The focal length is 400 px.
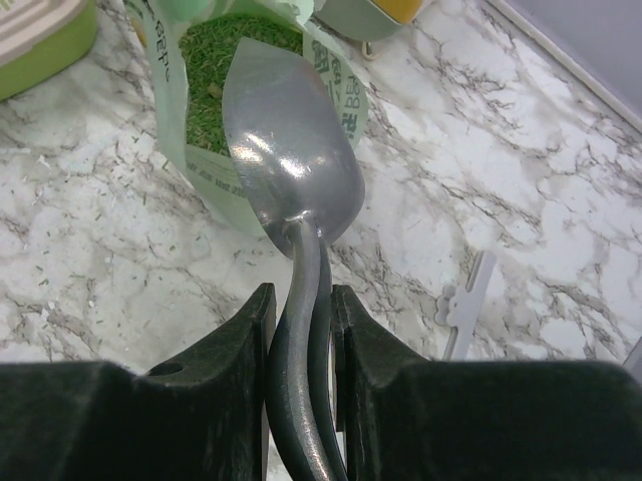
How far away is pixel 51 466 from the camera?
0.096 ft

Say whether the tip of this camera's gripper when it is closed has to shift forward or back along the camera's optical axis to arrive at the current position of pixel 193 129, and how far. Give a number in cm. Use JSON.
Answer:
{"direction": "forward", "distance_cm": 20.4}

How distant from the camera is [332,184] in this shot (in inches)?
5.89

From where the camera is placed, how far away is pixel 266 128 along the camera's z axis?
0.145 m

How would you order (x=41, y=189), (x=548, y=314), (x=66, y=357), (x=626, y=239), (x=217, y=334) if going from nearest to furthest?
(x=217, y=334), (x=66, y=357), (x=41, y=189), (x=548, y=314), (x=626, y=239)

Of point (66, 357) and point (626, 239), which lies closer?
point (66, 357)

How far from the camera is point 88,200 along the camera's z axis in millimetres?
415

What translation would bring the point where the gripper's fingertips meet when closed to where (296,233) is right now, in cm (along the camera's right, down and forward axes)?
(-0.3, -2.1, -0.7)

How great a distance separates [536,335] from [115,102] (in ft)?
1.763

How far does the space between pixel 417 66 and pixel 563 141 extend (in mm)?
206

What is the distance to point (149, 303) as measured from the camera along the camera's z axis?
1.315 ft

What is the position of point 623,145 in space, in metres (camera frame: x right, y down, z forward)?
(0.384, -0.124, 0.499)

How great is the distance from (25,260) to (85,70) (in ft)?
0.724

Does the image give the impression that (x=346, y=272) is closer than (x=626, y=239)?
Yes

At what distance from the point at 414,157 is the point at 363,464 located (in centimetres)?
42.8

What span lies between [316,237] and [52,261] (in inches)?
14.81

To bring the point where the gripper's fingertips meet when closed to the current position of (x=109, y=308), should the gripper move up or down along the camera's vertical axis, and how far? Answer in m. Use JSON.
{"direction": "down", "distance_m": 0.048}

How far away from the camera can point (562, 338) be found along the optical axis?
439 mm

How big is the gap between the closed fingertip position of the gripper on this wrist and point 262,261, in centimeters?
27.8

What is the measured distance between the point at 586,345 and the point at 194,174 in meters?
0.457

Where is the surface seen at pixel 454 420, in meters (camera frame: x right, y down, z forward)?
(0.011, 0.014, 0.032)

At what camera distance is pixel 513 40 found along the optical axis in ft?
1.689

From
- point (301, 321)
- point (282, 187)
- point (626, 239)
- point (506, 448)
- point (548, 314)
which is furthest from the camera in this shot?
point (626, 239)

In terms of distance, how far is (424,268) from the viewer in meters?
0.439

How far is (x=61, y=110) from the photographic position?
43.1cm

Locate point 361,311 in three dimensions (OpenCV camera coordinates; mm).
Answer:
(11, 20, 113)

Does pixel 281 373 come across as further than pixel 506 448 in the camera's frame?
Yes
